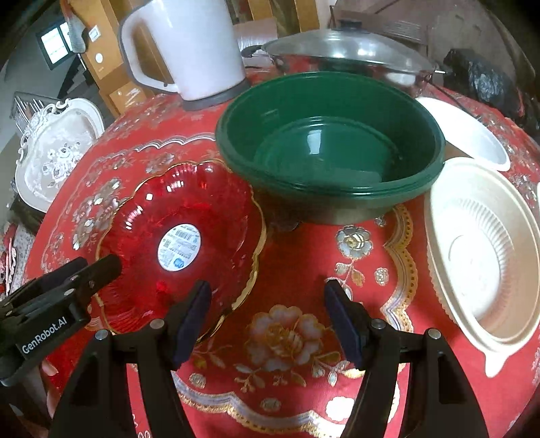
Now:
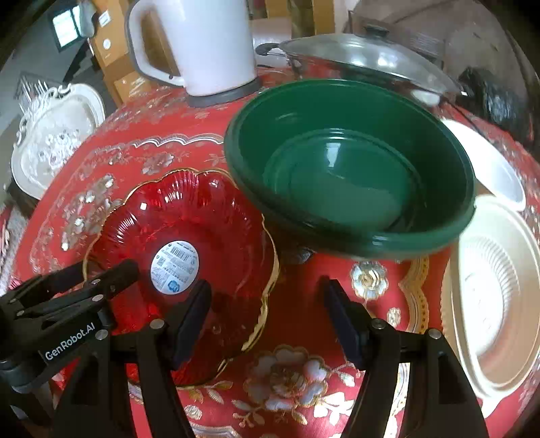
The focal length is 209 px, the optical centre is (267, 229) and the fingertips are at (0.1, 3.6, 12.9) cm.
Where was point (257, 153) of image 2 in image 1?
[246, 142]
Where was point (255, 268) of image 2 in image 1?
[247, 238]
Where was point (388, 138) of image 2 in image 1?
[365, 119]
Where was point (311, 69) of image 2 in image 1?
[293, 66]
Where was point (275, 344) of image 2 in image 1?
[271, 305]
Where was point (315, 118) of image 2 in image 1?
[298, 109]
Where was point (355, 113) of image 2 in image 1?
[335, 100]
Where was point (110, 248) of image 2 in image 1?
[121, 238]
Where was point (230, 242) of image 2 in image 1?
[226, 219]
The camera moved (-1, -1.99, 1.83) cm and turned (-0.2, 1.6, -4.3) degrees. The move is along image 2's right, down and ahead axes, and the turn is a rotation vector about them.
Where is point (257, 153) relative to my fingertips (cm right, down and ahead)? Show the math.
Match in image 1: (246, 142)
Lens distortion: too large to triangulate
Depth by eye ≈ 14.8 cm
Right of the camera ≈ -0.8 cm
Down from the camera ≈ -5.7 cm
From the fingertips = (right, down, depth) - fingertips = (-0.8, -5.7, 14.8) - (0.1, 3.6, 12.9) = (-0.9, -9.3, 1.9) cm
Between the fingers? no
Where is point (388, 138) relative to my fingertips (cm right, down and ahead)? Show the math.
Match in image 1: (365, 119)
Lens distortion: too large to triangulate
Depth by eye ≈ 16.6 cm
Right of the camera ≈ 11.9 cm
Down from the camera ≈ -9.0 cm
From the fingertips = (right, down, depth) - fingertips = (11.9, -9.0, 16.6) - (0.1, 3.6, 12.9) = (11.8, -12.6, 3.7) cm
Between the fingers? no
